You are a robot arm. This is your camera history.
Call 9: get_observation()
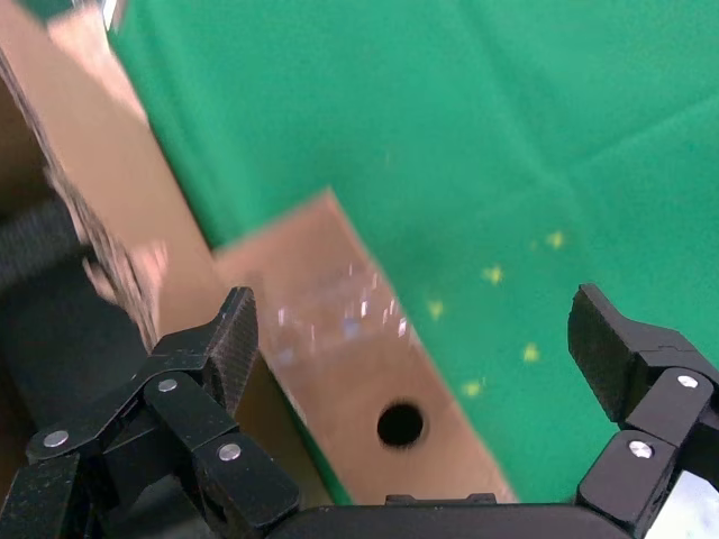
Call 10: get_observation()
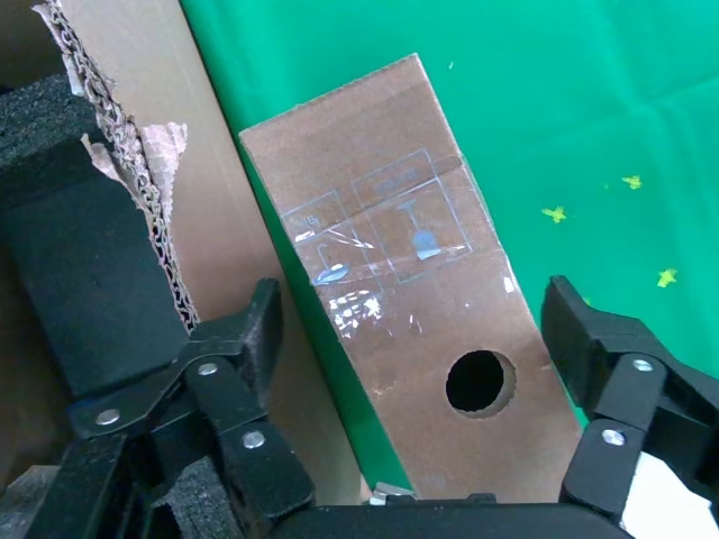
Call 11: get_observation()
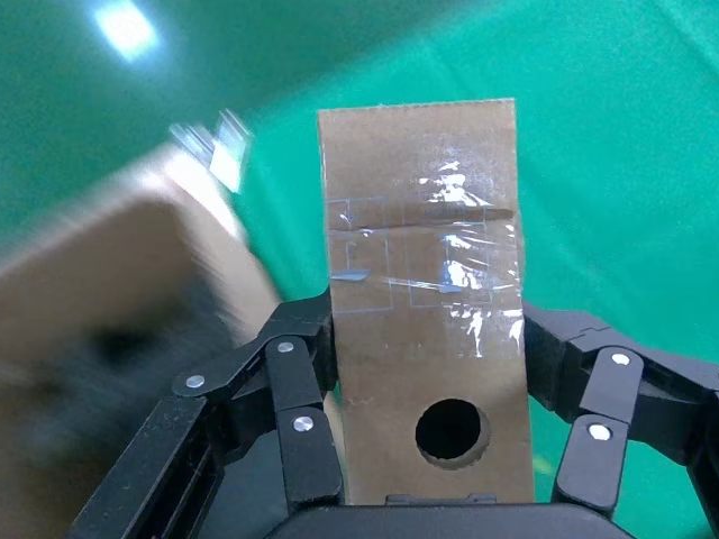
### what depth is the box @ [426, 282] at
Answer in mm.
129 mm

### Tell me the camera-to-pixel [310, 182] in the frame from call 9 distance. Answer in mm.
237 mm

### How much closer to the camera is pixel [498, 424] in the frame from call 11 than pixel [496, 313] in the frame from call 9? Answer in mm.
109 mm

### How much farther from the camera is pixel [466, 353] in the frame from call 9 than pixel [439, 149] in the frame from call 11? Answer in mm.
113 mm

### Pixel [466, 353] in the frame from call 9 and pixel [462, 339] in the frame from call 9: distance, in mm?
8 mm

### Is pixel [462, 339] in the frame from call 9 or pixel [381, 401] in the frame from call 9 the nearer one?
Pixel [381, 401] in the frame from call 9

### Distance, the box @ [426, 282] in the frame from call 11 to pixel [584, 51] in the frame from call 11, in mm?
227 mm

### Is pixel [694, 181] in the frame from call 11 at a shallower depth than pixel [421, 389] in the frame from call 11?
No

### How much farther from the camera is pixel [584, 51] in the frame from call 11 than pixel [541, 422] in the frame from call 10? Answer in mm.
137 mm

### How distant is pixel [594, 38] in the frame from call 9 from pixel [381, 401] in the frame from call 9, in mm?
213 mm

